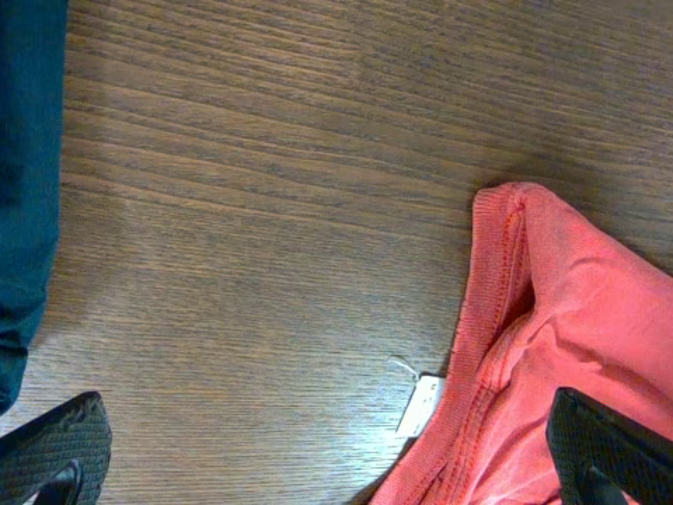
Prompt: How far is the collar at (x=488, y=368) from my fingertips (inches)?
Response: Approx. 4.8 inches.

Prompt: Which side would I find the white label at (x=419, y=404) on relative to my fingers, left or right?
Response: Right.

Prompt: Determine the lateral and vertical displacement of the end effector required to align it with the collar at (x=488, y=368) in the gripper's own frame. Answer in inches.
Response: Right 2.6 inches / down 2.3 inches.

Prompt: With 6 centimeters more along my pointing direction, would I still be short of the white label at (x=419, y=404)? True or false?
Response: True.

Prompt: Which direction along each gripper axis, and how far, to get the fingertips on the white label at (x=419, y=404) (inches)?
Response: Right 1.5 inches / down 3.1 inches / forward 3.2 inches.

